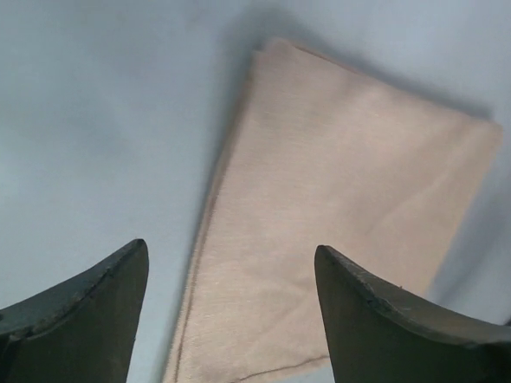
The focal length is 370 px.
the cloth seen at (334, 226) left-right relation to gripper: Right.
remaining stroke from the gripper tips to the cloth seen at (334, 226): 0.084 m.
